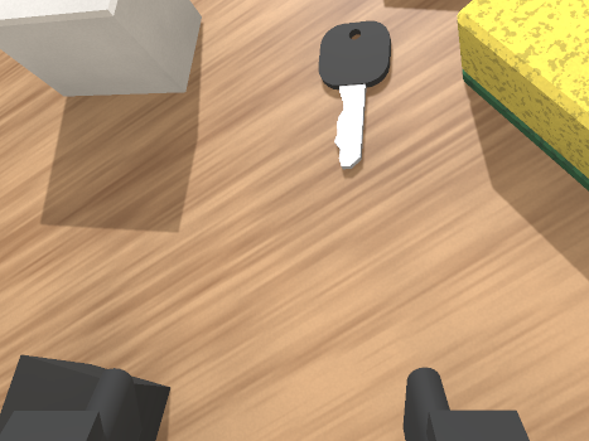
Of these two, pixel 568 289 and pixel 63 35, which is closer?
pixel 568 289

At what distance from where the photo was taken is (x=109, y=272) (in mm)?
199

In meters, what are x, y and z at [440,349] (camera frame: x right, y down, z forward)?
(0.039, 0.035, 0.158)

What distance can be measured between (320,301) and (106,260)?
3.05 inches

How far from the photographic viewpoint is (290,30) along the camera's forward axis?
20.6 cm

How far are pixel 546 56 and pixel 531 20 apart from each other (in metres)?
0.011

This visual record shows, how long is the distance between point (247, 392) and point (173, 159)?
0.084 meters

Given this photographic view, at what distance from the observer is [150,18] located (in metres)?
0.188

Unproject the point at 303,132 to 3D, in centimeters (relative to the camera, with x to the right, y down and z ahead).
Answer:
(0.3, -2.8, 19.2)

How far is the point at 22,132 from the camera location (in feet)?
0.759

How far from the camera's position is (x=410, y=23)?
192 mm

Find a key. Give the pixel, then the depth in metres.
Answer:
[353,77], 0.189 metres

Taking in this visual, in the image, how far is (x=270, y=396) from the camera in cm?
16.9

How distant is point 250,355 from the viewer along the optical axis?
17.4 cm

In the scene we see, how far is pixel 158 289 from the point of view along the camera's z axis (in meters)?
0.191

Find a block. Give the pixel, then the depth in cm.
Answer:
(73, 392), 15.4 cm
